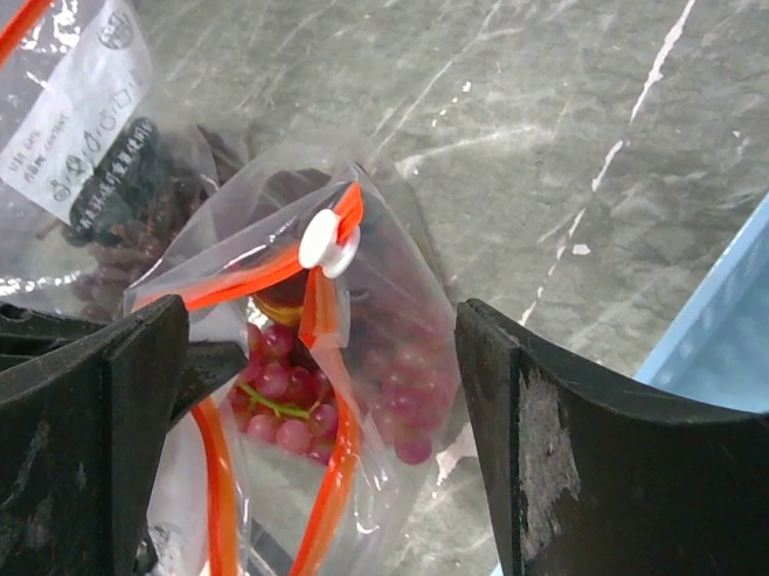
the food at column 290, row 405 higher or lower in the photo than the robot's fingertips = lower
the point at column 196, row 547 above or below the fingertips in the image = below
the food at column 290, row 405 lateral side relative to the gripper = left
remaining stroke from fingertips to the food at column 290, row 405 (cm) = 3.1
